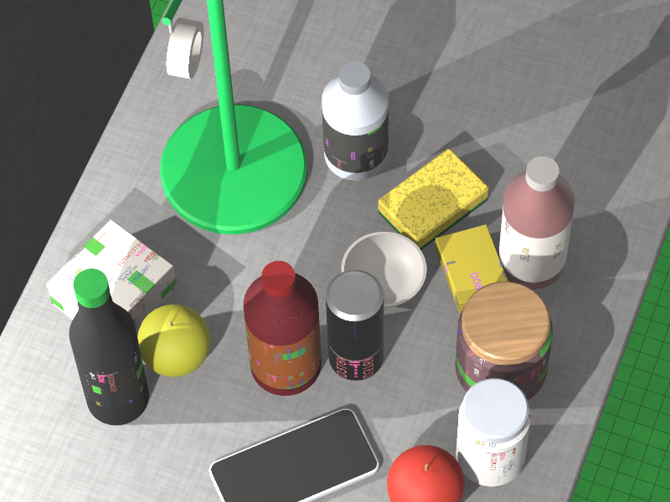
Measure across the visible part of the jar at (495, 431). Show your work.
True span ≈ 6.2 cm
Opposite edges: (458, 427), (527, 436)
Span in pixels = sqrt((527 - 458)^2 + (436 - 427)^2) = 70 px
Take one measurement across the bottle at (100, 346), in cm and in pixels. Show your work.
True span ≈ 5.9 cm
Opposite edges: (72, 353), (137, 339)
Span in pixels = sqrt((137 - 72)^2 + (353 - 339)^2) = 66 px
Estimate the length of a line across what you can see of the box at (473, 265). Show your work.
True span ≈ 5.5 cm
Opposite edges: (446, 276), (498, 256)
Span in pixels = sqrt((498 - 446)^2 + (276 - 256)^2) = 56 px
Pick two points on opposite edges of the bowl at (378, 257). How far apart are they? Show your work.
True span ≈ 7.9 cm
Opposite edges: (357, 240), (418, 291)
Span in pixels = sqrt((418 - 357)^2 + (291 - 240)^2) = 80 px
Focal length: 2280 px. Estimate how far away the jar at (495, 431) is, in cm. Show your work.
Distance from the camera = focal length * true span / span in pixels = 2280 * 6.2 / 70 = 201.9 cm
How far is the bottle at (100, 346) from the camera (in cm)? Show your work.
Distance from the camera = focal length * true span / span in pixels = 2280 * 5.9 / 66 = 203.8 cm
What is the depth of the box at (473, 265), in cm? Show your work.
Distance from the camera = focal length * true span / span in pixels = 2280 * 5.5 / 56 = 223.9 cm
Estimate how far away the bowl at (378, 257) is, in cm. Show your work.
Distance from the camera = focal length * true span / span in pixels = 2280 * 7.9 / 80 = 225.2 cm
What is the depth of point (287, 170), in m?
2.280
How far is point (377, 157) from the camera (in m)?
2.265
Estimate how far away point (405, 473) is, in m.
2.068
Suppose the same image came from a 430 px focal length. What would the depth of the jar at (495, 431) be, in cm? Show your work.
Distance from the camera = focal length * true span / span in pixels = 430 * 6.2 / 70 = 38.1 cm
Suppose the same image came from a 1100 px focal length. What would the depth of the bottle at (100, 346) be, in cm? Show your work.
Distance from the camera = focal length * true span / span in pixels = 1100 * 5.9 / 66 = 98.3 cm
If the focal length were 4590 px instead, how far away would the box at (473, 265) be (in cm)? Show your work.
Distance from the camera = focal length * true span / span in pixels = 4590 * 5.5 / 56 = 450.8 cm
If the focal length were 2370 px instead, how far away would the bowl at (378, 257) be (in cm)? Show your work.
Distance from the camera = focal length * true span / span in pixels = 2370 * 7.9 / 80 = 234.0 cm
